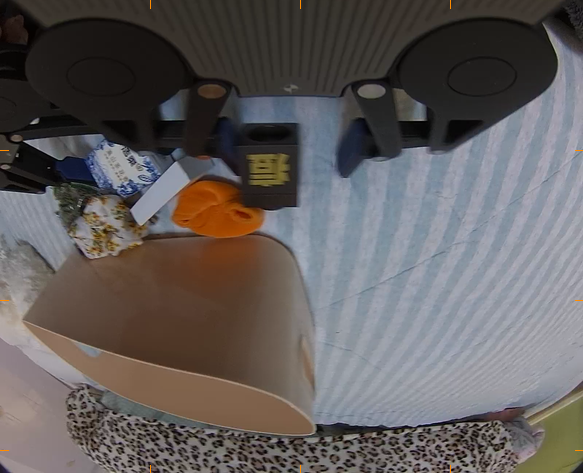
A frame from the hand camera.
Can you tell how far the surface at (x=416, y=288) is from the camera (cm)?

around 21.1cm

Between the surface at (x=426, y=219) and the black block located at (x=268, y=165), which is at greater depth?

the surface at (x=426, y=219)

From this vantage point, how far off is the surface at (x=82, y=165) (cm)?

around 15.4cm

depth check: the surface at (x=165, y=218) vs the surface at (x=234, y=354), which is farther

the surface at (x=165, y=218)

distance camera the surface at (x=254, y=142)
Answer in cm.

around 12.4cm

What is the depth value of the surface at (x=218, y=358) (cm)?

around 11.8cm

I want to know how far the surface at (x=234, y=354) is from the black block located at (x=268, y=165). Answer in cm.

around 9.5cm

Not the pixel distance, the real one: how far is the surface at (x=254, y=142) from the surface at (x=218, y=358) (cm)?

around 10.4cm

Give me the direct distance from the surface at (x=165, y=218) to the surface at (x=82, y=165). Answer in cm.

around 8.2cm

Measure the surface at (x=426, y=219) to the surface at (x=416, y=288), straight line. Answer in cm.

around 7.2cm

